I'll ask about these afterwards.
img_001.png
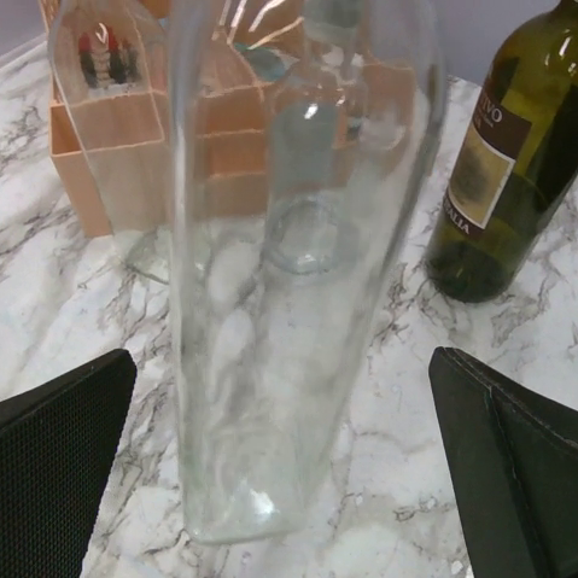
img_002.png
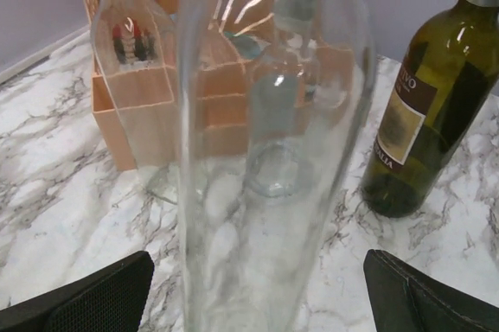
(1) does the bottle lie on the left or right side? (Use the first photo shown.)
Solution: right
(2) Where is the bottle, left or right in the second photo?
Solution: right
